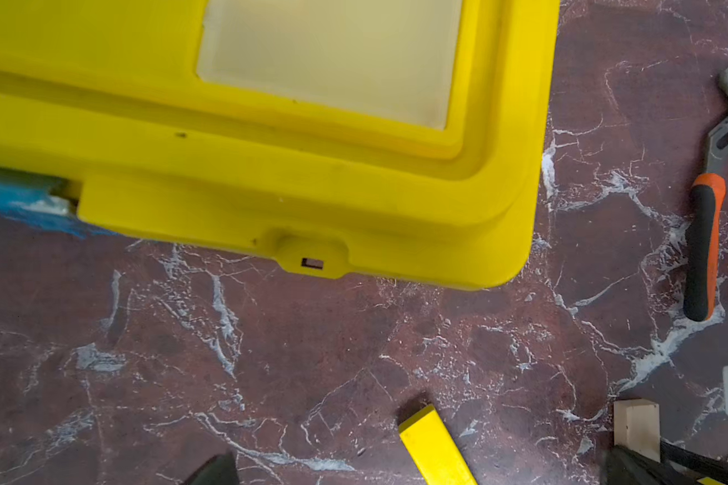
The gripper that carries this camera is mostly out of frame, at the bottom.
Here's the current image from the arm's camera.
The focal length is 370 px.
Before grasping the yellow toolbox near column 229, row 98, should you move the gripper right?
No.
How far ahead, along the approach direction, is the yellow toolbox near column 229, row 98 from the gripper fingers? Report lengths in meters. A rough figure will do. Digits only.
0.04
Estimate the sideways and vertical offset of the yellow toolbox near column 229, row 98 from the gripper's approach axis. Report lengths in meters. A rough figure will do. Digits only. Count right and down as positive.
-0.05, -0.08
